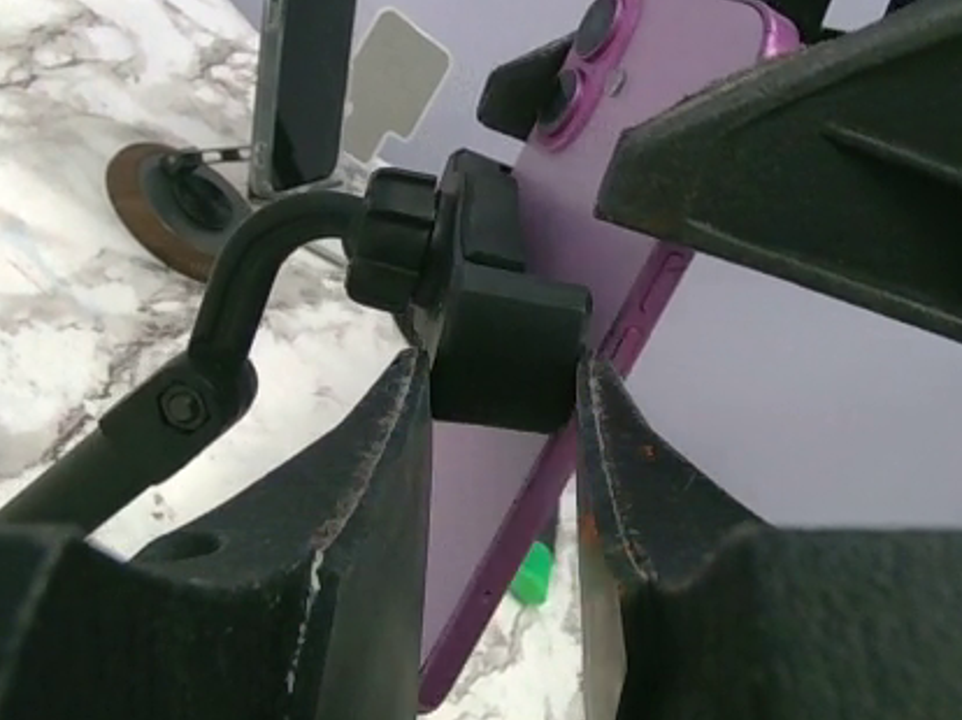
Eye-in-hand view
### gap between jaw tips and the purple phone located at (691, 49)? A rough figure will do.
7 cm

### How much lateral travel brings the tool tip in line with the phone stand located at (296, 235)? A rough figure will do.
left: 4 cm

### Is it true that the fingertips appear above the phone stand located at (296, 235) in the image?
nope

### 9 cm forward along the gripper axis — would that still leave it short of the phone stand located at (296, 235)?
nope

